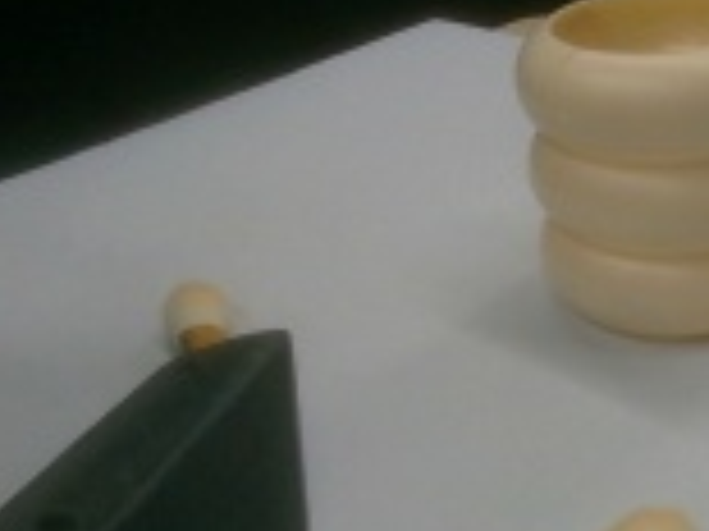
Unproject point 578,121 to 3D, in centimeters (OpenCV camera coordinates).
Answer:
(6.8, -4.4, 29.8)

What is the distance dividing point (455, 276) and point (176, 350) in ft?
0.349

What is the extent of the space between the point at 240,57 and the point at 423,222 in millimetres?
537

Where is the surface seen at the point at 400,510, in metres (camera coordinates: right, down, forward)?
(0.014, 0.069, 0.284)

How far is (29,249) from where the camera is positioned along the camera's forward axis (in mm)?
493

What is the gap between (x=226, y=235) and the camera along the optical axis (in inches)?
18.43

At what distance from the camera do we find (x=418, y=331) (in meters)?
0.364

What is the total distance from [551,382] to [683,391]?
0.145 feet

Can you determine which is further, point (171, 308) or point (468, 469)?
point (171, 308)

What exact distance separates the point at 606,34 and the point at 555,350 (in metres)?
0.113

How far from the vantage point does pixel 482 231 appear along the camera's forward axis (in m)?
0.424

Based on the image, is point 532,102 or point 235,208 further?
point 235,208

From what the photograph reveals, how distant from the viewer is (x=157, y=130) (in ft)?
1.981

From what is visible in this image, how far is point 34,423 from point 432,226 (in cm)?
17.1

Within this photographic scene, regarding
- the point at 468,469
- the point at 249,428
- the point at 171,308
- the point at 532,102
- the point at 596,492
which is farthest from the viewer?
the point at 171,308

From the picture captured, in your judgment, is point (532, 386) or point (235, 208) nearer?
point (532, 386)

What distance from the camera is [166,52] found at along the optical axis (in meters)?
0.881

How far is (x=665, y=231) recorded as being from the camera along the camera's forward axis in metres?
0.298

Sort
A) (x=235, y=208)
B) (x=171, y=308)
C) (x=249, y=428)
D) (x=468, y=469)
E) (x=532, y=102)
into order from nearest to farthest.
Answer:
(x=249, y=428) < (x=468, y=469) < (x=532, y=102) < (x=171, y=308) < (x=235, y=208)

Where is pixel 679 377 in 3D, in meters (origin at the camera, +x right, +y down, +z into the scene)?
(0.104, 0.036, 0.306)

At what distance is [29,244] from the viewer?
49.6 cm

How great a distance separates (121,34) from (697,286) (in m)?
0.641

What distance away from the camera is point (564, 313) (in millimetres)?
353
